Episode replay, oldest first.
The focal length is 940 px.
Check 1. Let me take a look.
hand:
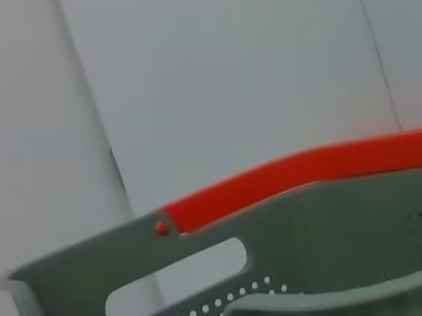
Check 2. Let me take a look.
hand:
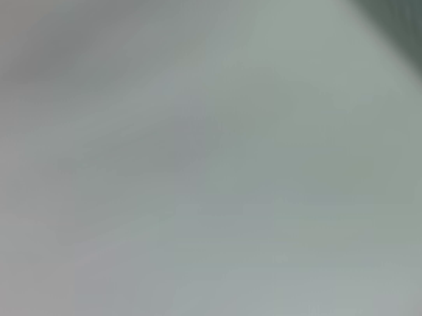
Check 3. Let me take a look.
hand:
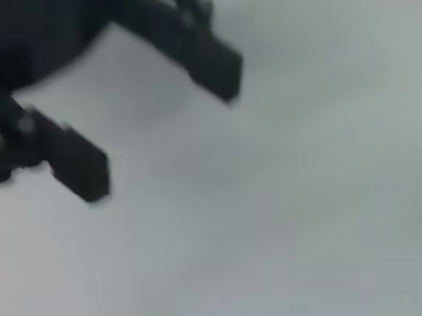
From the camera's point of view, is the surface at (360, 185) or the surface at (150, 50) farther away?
surface at (150, 50)
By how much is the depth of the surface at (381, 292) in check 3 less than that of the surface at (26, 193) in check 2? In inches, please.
3.5
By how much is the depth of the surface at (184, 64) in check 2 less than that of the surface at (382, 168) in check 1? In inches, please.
4.2
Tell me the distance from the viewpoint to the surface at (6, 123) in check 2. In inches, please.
20.5
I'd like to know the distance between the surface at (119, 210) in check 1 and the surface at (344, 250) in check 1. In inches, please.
13.7
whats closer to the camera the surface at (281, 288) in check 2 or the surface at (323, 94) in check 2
surface at (281, 288) in check 2
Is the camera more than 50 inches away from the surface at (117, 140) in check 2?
No
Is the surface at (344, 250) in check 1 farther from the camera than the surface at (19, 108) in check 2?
Yes
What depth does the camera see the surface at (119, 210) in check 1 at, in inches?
37.6
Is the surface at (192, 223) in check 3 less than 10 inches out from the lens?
No
